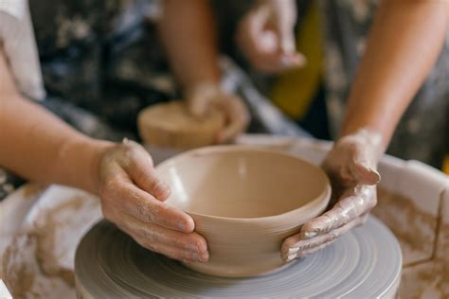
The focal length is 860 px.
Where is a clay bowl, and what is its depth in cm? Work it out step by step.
Location: (243, 202)
Opposite edges: (171, 195), (321, 212)
Size in pixels = √((321 - 171)² + (212 - 195)²) = 151 px
Real size ≈ 15.5 cm
Depth = focal length × real size / size in pixels = 860 × 15.5 / 151 = 88.3 cm
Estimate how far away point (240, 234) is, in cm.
75.0
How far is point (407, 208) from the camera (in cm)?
92.6
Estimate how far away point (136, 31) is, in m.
1.217
